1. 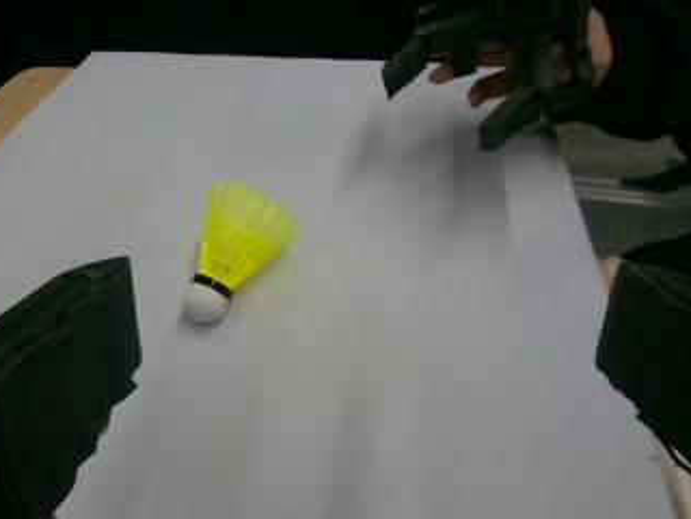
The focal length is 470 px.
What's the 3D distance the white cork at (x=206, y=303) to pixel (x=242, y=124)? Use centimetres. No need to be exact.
Roughly 22 centimeters.
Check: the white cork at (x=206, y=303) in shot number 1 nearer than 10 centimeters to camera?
No.
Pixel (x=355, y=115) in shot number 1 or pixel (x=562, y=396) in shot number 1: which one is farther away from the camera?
Pixel (x=355, y=115) in shot number 1.
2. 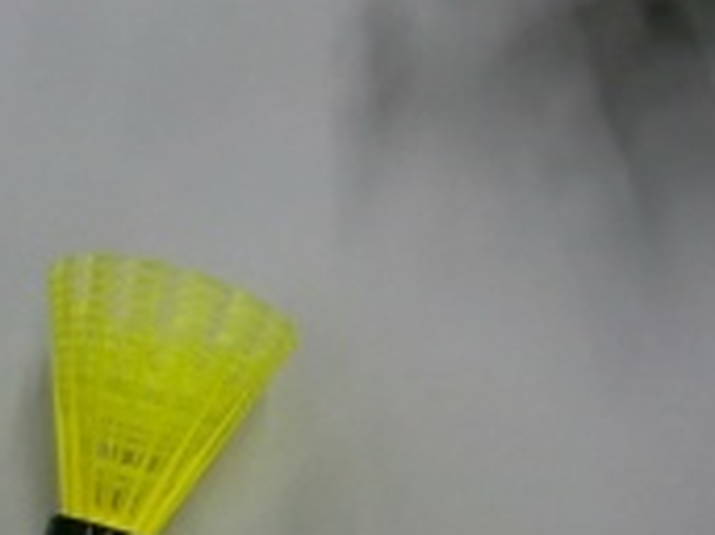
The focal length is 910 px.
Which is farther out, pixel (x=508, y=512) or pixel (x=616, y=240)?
Pixel (x=616, y=240).
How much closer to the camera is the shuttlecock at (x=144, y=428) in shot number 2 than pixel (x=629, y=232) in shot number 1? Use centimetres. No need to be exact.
113 centimeters.
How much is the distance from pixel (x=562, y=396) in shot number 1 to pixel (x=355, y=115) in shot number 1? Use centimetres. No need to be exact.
Roughly 30 centimeters.
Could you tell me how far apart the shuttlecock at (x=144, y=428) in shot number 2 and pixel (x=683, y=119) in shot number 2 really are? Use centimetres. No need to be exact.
Roughly 22 centimeters.
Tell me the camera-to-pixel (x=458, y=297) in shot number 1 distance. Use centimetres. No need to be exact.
Roughly 30 centimeters.
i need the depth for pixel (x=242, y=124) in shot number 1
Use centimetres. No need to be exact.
Roughly 44 centimeters.
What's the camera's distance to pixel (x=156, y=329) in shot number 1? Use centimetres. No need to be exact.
Roughly 28 centimeters.
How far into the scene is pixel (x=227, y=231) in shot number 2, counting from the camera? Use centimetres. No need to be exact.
Roughly 28 centimeters.
